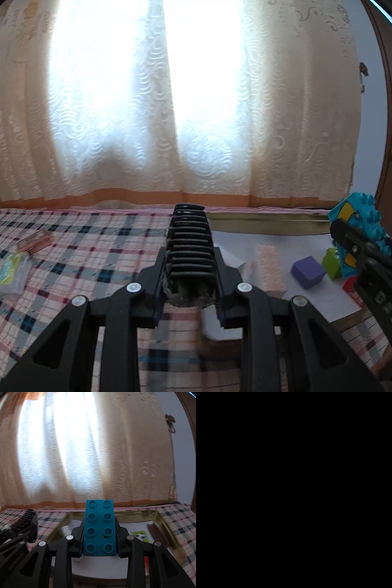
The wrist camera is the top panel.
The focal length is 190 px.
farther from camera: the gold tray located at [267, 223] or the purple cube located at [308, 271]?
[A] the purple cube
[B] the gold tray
B
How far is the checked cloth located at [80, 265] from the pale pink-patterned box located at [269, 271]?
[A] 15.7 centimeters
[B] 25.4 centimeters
B
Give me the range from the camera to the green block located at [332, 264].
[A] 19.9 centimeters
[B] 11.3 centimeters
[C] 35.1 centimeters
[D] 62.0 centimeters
A
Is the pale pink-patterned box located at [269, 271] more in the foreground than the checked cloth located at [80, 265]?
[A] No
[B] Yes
B
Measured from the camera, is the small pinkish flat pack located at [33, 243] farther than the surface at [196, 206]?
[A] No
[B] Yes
B
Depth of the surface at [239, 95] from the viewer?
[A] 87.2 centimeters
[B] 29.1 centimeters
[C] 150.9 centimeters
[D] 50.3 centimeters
B
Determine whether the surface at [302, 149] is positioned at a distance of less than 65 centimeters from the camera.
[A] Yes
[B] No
A
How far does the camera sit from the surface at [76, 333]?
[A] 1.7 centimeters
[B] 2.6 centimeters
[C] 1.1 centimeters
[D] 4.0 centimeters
D
